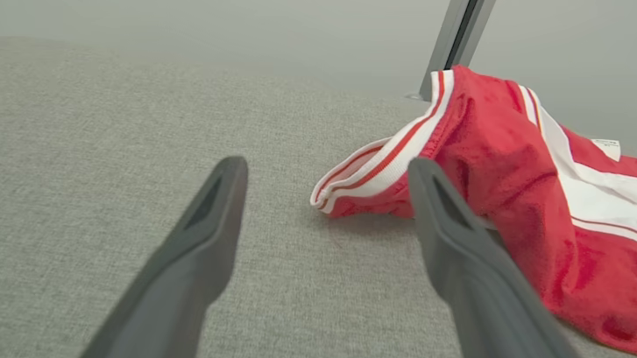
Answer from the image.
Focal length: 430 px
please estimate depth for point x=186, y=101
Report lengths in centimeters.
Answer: ~36.1cm
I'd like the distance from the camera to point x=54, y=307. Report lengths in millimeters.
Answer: ~197mm
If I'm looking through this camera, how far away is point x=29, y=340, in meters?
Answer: ~0.185m
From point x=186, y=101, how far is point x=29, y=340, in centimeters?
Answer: ~22.0cm
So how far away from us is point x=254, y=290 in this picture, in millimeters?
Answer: ~218mm
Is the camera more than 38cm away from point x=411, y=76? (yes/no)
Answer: Yes
